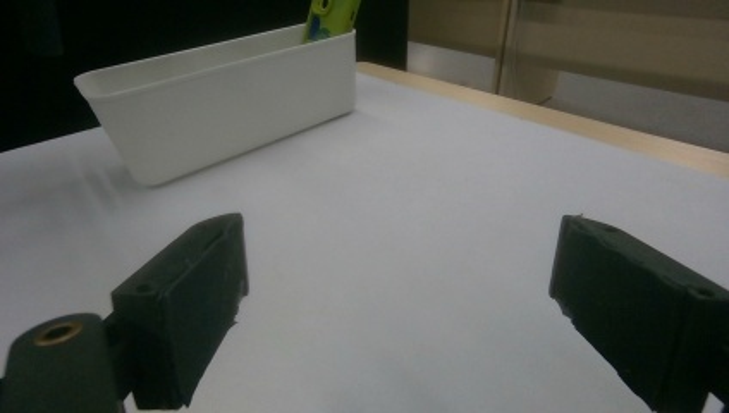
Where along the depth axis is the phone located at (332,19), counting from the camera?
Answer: About 0.440 m.
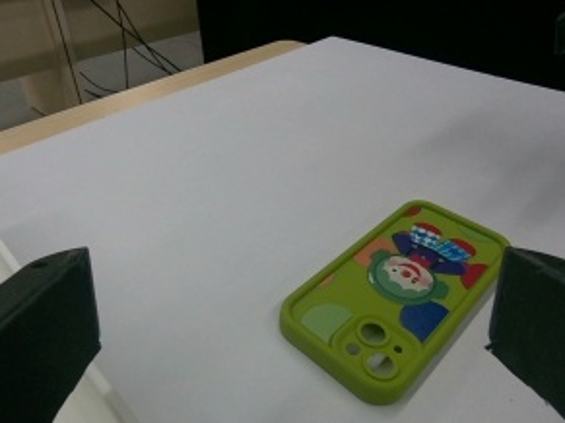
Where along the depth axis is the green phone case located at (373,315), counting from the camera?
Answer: About 0.225 m.
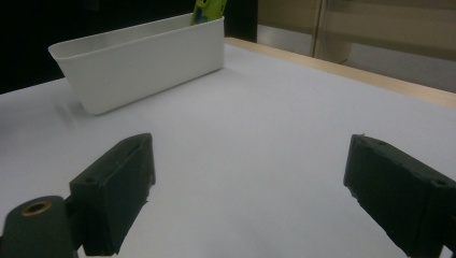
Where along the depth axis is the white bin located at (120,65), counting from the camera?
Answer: About 0.339 m.
